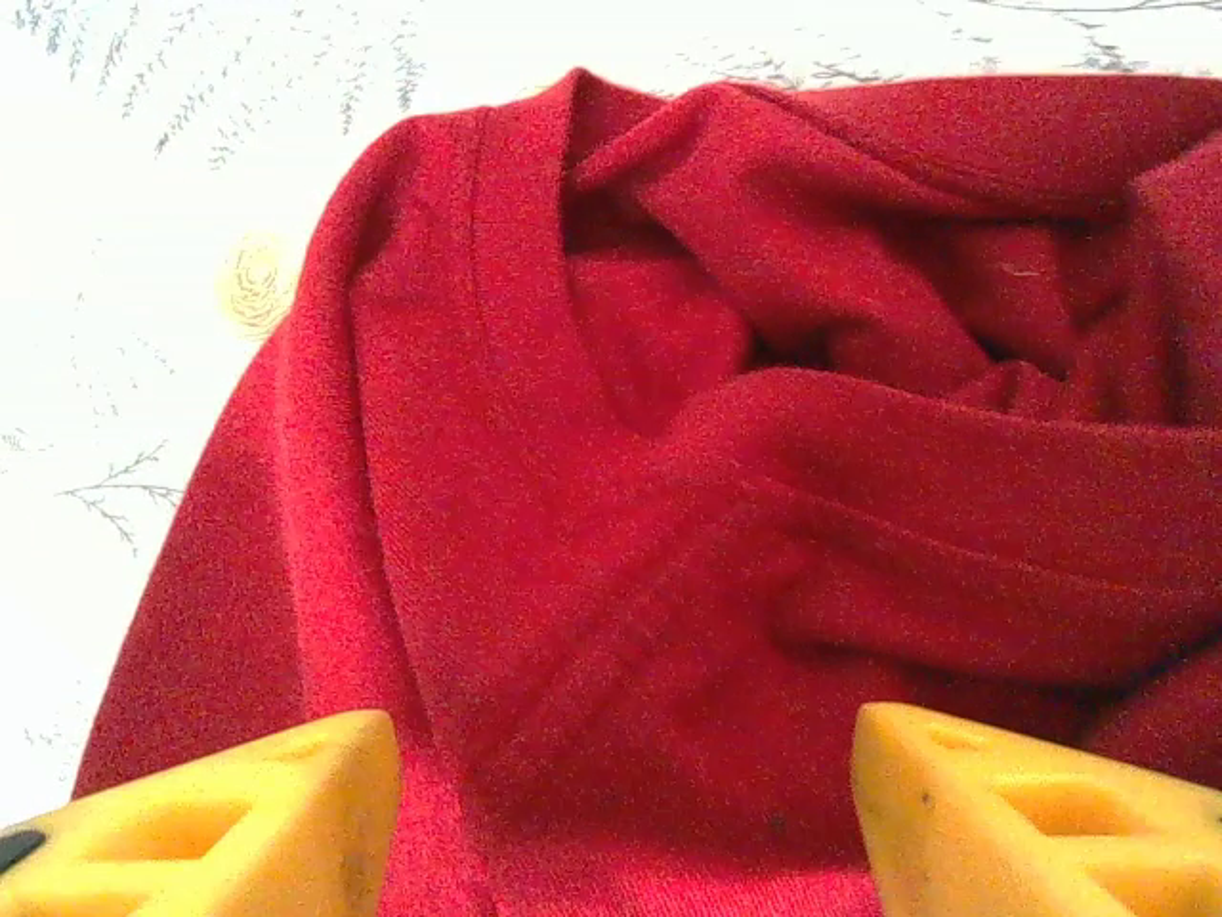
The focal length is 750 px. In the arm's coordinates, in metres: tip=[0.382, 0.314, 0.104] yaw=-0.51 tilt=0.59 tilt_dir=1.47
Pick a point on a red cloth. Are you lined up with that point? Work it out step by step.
Red cloth: at (669, 400)
Where the gripper would land: (715, 642)
Gap right in the picture ≈ -0.002 m
Gap up in the picture ≈ 0.051 m
Picture right, in the arm's axes = (cos(yaw), sin(yaw)) = (cos(-0.51), sin(-0.51)) = (0.873, -0.488)
Picture up, in the arm's axes = (-sin(yaw), cos(yaw)) = (0.488, 0.873)
Move = gap right × picture right + gap up × picture up = -0.002 × (0.873, -0.488) + 0.051 × (0.488, 0.873) = (0.023, 0.045) m
Goal = tip + move = (0.382, 0.314) + (0.023, 0.045) = (0.405, 0.359) m
Length of the move = √(0.023² + 0.045²) = 0.051 m
Lined up (within 0.02 m)? 0.051 ≥ 0.02, so no
